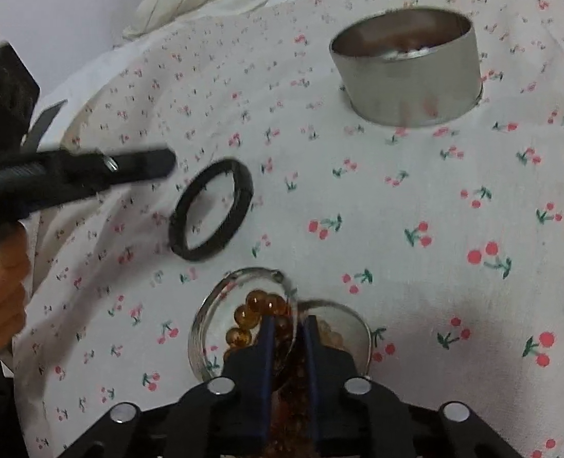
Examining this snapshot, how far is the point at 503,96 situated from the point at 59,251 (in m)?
0.45

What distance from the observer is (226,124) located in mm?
277

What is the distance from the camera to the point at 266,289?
5.89 inches

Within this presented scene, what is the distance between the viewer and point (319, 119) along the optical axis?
0.21 meters

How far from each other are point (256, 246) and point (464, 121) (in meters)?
0.14

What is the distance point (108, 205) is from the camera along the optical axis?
332mm

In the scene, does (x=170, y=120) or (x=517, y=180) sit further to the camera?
(x=170, y=120)

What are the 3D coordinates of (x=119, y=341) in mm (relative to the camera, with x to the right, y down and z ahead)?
(-105, 70, 176)

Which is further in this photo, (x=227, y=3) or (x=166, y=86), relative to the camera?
(x=227, y=3)

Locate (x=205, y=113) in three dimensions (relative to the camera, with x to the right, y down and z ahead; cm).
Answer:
(-8.3, -12.4, 31.9)

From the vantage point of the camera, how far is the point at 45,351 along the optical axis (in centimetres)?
20.2

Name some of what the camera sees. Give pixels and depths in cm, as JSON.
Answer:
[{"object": "bed", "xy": [467, 223], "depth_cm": 11.5}]

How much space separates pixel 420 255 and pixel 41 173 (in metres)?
0.17

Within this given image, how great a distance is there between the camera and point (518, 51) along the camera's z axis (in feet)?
0.51

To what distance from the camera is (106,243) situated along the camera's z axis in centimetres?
27.5

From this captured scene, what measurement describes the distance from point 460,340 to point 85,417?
21.3 centimetres

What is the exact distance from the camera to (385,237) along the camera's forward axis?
13.3cm

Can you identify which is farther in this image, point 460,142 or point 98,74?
point 98,74
